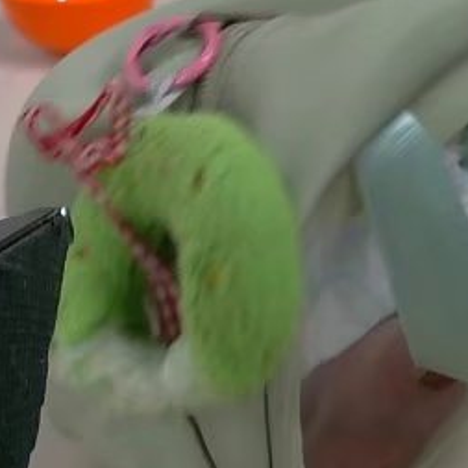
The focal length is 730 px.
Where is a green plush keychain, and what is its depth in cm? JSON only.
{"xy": [197, 195], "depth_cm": 13.4}
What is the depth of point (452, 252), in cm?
16.6
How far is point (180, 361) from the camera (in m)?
0.137
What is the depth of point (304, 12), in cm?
18.0
